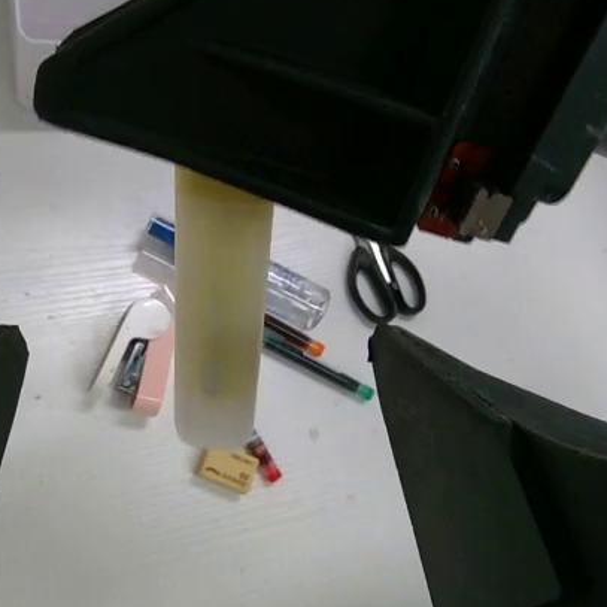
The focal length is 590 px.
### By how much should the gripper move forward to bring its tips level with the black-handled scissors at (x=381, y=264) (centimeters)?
20.3 centimeters forward.

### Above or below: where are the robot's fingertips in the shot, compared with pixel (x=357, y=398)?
The robot's fingertips appear above pixel (x=357, y=398) in the shot.

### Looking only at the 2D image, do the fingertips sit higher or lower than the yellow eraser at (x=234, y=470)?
In the 2D image, the fingertips appear higher than the yellow eraser at (x=234, y=470).

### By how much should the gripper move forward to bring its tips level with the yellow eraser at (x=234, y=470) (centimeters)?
4.6 centimeters forward.

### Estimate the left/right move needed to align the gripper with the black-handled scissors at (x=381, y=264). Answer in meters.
Maybe 0.129 meters to the right.

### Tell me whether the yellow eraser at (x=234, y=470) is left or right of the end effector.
Looks like right.

